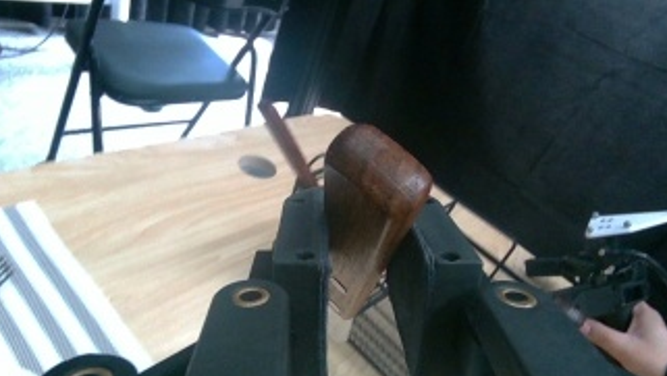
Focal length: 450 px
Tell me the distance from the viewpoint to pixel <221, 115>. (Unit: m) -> 1.81
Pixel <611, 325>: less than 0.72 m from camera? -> yes
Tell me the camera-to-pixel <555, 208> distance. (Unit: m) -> 1.33
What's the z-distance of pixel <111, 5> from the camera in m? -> 1.80
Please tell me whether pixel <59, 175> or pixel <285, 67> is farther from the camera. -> pixel <285, 67>
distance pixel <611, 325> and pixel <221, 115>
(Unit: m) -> 1.58
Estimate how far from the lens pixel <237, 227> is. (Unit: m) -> 0.47
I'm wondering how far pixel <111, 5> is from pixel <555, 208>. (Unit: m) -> 1.79
